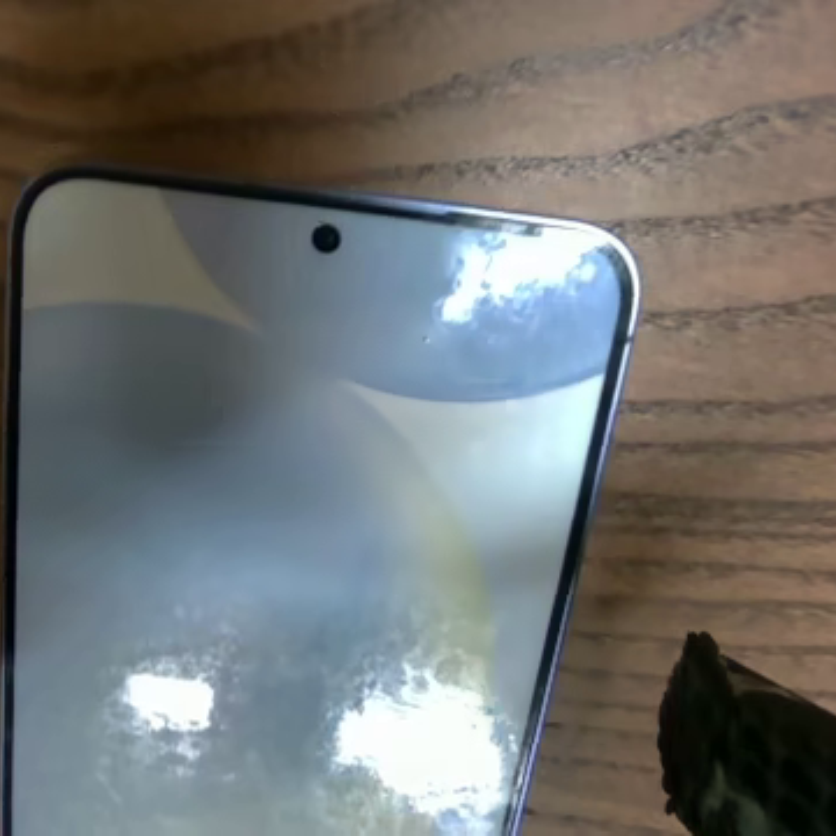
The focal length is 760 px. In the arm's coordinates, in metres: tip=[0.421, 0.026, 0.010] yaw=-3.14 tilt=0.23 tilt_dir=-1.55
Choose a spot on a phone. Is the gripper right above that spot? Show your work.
Phone: pixel (307, 486)
Spot straight below the gripper: (314, 616)
Error right in the image ~ -0.001 m
Error up in the image ~ 0.021 m
Image right, in the arm's axes = (cos(yaw), sin(yaw)) = (cos(-3.14), sin(-3.14)) = (-1.000, -0.002)
Image up, in the arm's axes = (-sin(yaw), cos(yaw)) = (0.002, -1.000)
Move = error right * image right + error up * image up = -0.001 * (-1.000, -0.002) + 0.021 * (0.002, -1.000) = (0.001, -0.021) m
Goal = tip + move = (0.421, 0.026) + (0.001, -0.021) = (0.422, 0.005) m
Distance to move = sqrt(0.001**2 + (-0.021)**2) = 0.021 m
Lined up (within 0.02 m)? 0.021 >= 0.02, so no
